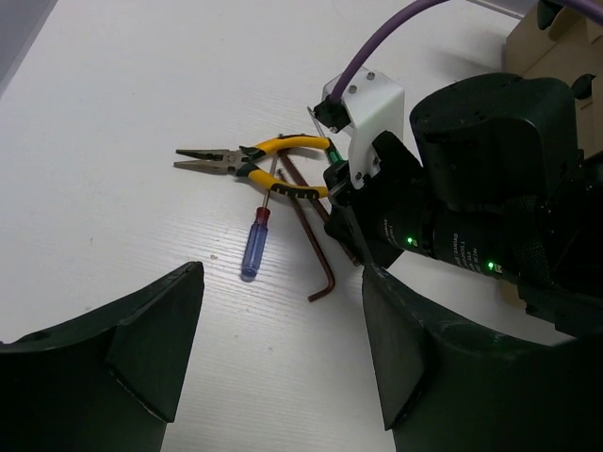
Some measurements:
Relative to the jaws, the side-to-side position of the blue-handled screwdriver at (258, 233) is 3.2 cm left.
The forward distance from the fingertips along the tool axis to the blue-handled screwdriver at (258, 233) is 15.1 cm.
